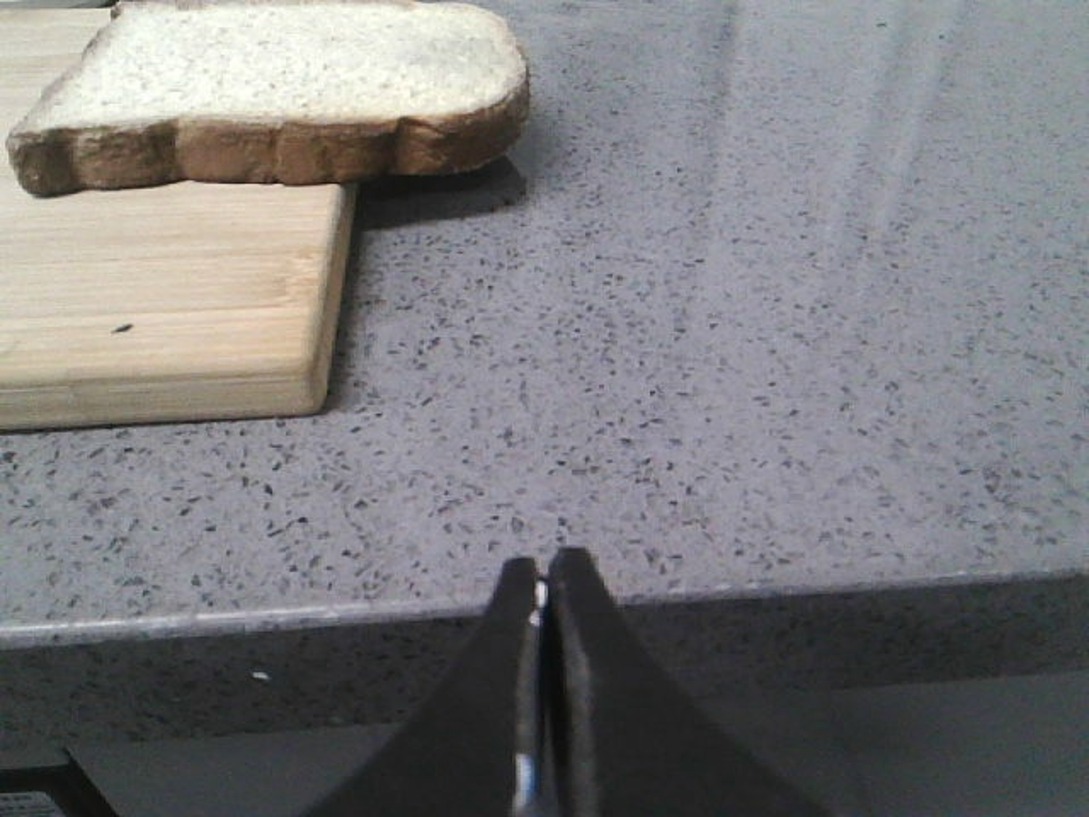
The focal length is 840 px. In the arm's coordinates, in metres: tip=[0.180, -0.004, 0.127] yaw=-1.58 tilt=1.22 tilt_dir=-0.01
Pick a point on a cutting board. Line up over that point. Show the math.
Cutting board: at (176, 302)
Where the gripper would land: (563, 721)
Error right in the picture ≈ -0.086 m
Error up in the picture ≈ 0.092 m
Picture right, in the arm's axes = (cos(yaw), sin(yaw)) = (cos(-1.58), sin(-1.58)) = (-0.009, -1.000)
Picture up, in the arm's axes = (-sin(yaw), cos(yaw)) = (1.000, -0.009)
Move = error right · picture right + error up · picture up = -0.086 · (-0.009, -1.000) + 0.092 · (1.000, -0.009) = (0.093, 0.085) m
New position = tip + move = (0.180, -0.004) + (0.093, 0.085) = (0.273, 0.081) m
Distance to move = √(0.093² + 0.085²) = 0.126 m
Lined up already (within 0.02 m)? 0.126 ≥ 0.02, so no
